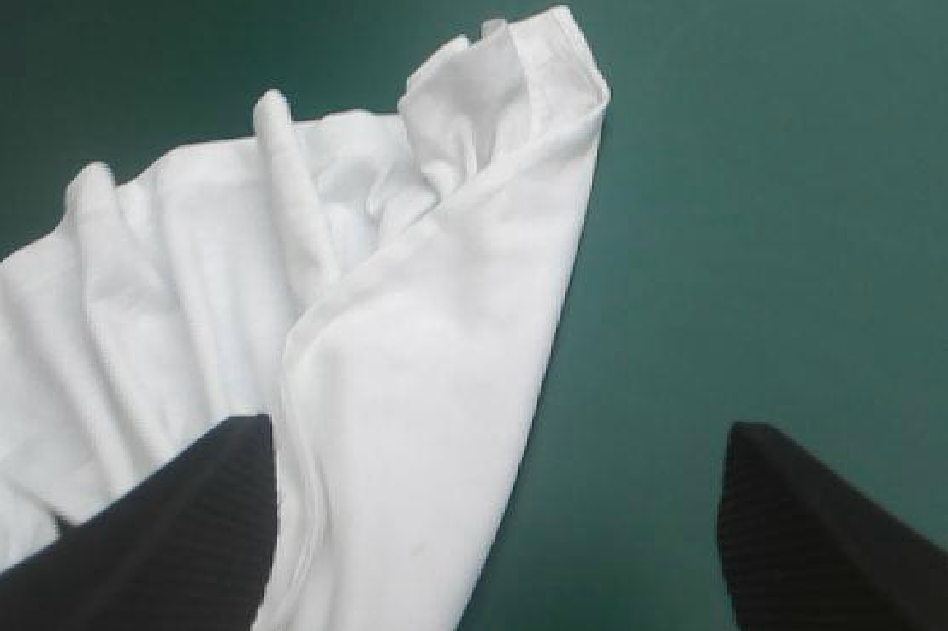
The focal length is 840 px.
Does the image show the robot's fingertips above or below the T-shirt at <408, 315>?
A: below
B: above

A

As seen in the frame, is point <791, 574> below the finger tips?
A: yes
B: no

A

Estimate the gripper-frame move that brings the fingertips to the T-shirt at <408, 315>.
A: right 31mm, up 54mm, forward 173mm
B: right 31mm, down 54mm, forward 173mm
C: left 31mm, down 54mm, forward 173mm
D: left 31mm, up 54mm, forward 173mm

C

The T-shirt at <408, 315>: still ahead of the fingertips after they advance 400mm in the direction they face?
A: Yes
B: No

B

